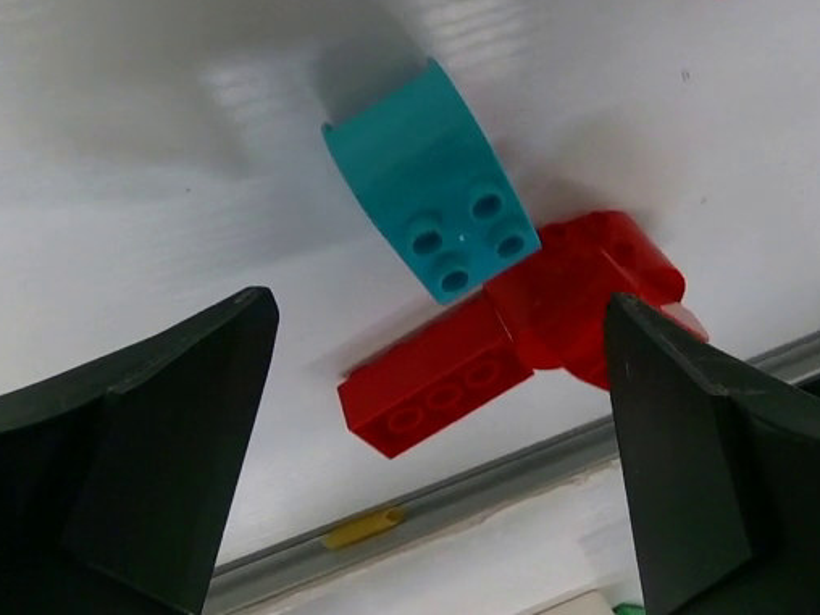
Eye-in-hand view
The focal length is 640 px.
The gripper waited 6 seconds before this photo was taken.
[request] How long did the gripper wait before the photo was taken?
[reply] 6 seconds
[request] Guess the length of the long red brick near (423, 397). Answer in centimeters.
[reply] 6.2 cm
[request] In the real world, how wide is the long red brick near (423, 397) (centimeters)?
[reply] 3.7 cm
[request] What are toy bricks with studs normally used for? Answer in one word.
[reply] Building
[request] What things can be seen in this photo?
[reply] There is a teal curved toy brick, some red toy bricks, a small yellow object, a grey rail, a white surface and black gripper fingers.
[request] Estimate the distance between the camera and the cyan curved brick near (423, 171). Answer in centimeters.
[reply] 14.0 cm
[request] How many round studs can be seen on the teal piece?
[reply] Four studs can be seen on the teal piece.
